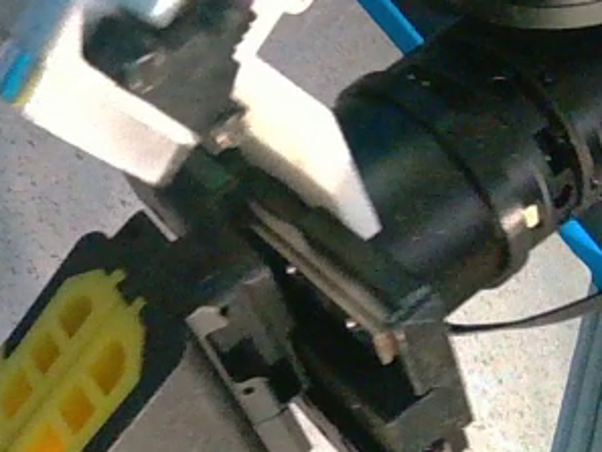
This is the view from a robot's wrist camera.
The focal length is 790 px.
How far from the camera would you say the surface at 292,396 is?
0.176 m
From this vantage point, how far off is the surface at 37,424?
0.162 m
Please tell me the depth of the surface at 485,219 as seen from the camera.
0.178 m
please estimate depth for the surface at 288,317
0.165 m
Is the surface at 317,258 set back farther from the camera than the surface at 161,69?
Yes
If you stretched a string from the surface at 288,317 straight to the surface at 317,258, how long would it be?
0.018 m
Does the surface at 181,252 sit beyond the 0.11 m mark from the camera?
Yes
